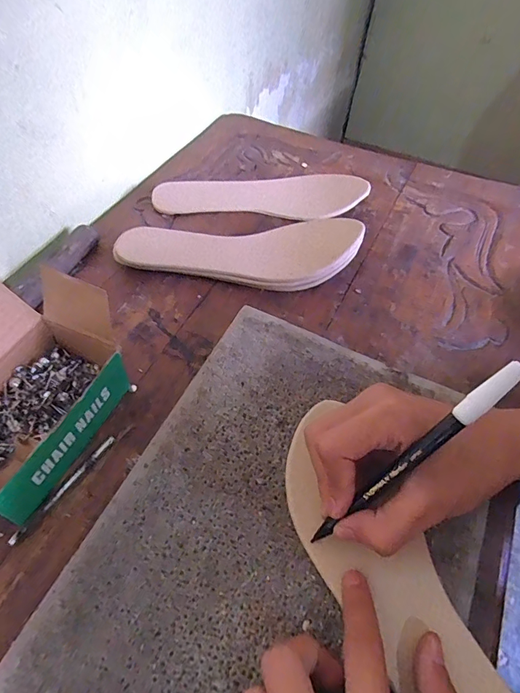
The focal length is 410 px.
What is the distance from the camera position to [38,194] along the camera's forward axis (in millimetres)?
384

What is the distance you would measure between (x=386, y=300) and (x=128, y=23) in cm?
36.5

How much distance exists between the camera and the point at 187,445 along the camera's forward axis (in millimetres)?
284

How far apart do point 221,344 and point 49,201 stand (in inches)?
8.96

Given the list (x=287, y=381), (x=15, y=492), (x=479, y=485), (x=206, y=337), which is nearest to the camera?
(x=479, y=485)

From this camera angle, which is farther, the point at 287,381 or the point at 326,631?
the point at 287,381

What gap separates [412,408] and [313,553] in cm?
10.5

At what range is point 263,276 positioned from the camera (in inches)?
15.13

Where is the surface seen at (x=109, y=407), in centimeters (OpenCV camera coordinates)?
(-11.0, 4.4, 30.1)

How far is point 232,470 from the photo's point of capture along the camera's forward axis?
277mm

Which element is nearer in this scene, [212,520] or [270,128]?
[212,520]

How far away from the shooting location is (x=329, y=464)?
220 millimetres

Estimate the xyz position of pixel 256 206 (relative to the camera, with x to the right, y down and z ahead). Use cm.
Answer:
(-0.4, -16.0, 46.9)

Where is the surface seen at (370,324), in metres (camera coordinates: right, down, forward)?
(0.101, -0.020, 0.376)

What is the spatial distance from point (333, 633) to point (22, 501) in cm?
19.7

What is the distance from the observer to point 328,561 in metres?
0.242

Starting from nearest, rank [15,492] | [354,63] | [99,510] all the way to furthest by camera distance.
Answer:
[15,492], [99,510], [354,63]

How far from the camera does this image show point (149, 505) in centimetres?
26.0

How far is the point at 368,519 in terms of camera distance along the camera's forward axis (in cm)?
22.0

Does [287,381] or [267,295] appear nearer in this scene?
[287,381]

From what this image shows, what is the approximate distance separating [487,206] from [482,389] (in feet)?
1.276

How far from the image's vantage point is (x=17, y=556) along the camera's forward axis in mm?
257
